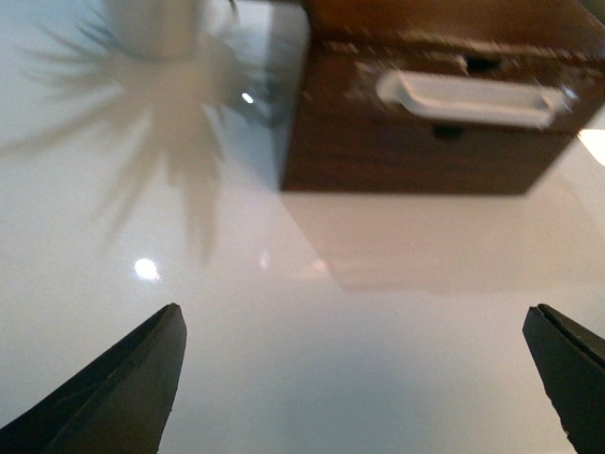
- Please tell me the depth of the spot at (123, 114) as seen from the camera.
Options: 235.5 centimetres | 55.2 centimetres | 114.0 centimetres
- 55.2 centimetres
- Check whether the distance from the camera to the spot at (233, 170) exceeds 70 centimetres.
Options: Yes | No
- No
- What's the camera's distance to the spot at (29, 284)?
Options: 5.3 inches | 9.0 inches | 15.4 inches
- 15.4 inches
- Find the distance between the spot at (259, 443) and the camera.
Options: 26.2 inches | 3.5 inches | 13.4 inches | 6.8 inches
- 13.4 inches
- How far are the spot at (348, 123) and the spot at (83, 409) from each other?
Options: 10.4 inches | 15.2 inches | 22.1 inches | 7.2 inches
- 15.2 inches
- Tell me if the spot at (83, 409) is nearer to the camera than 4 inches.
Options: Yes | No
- Yes
